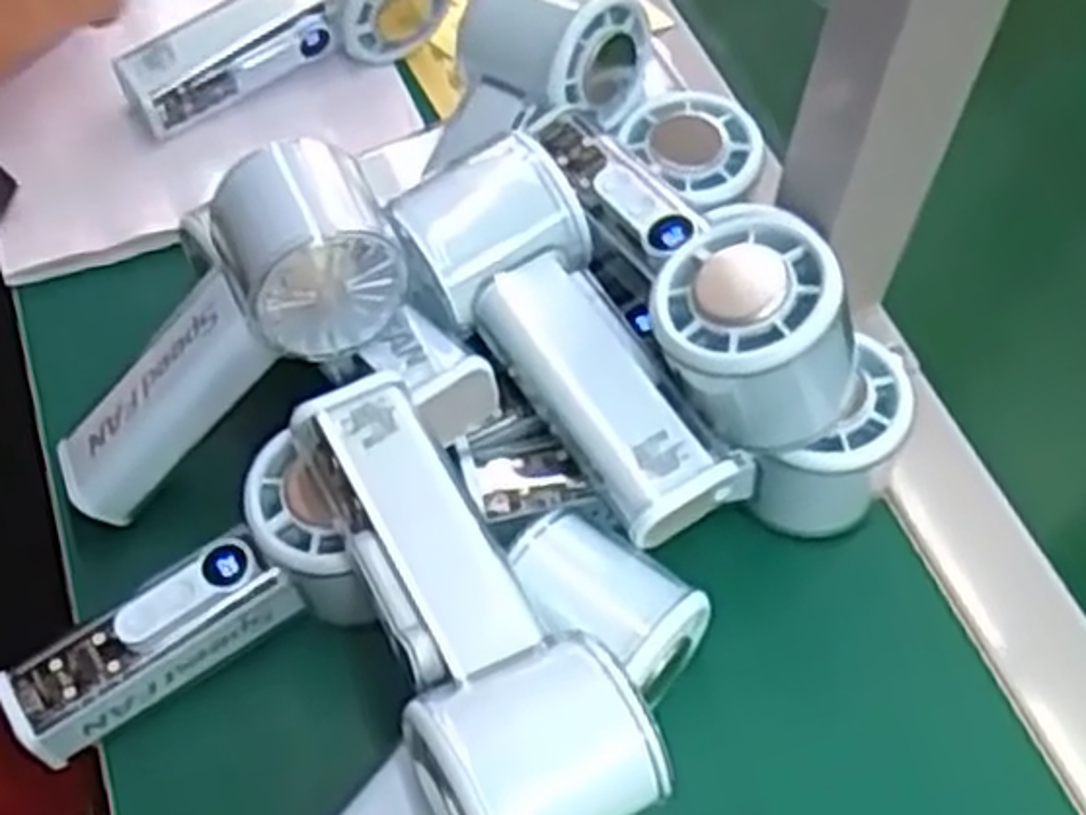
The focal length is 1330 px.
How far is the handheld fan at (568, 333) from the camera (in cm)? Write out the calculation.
Edges: (447, 170), (679, 533)
Real span: about 14.9 cm
Apparent span = sqrt((679 - 447)^2 + (533 - 170)^2) = 431 px
Distance = focal length * real span / apparent span = 1330 * 14.9 / 431 = 46.0 cm
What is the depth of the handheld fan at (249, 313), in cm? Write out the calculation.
Edges: (57, 454), (381, 212)
Real span: about 14.2 cm
Apparent span = sqrt((381 - 57)^2 + (454 - 212)^2) = 404 px
Distance = focal length * real span / apparent span = 1330 * 14.2 / 404 = 46.7 cm
